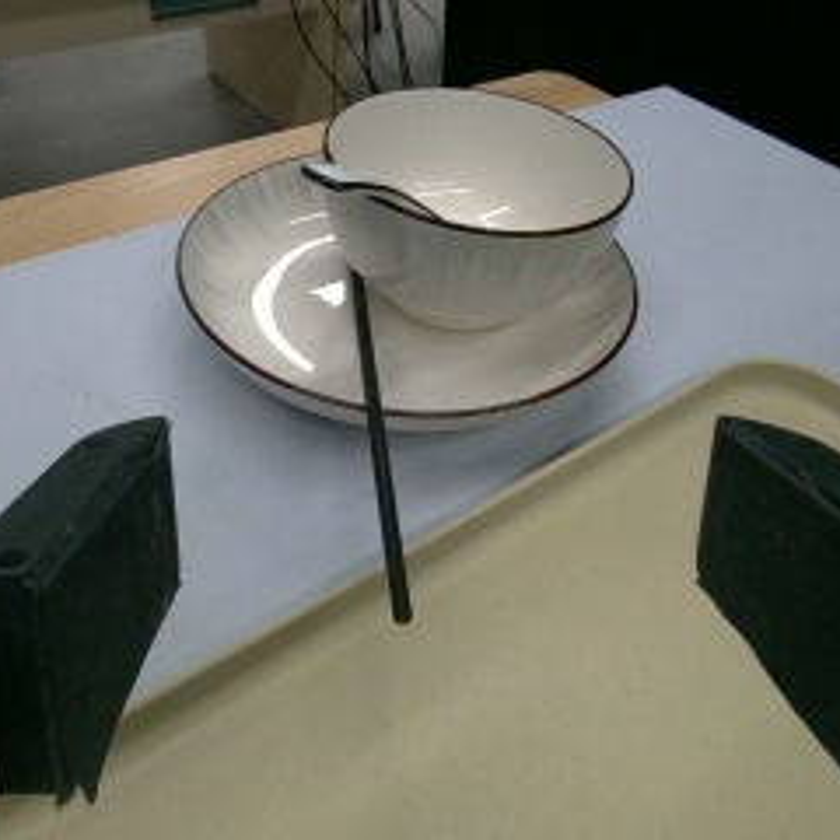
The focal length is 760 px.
The z-distance from the camera to the beige tray is 20 centimetres.
The bowl at 523,180 is roughly 11 centimetres across.
The estimated depth of the plate at 260,264 from the camera is 33 centimetres.
Going straight from the plate at 260,264 to the thin black chopstick at 358,285 covers 6 centimetres.
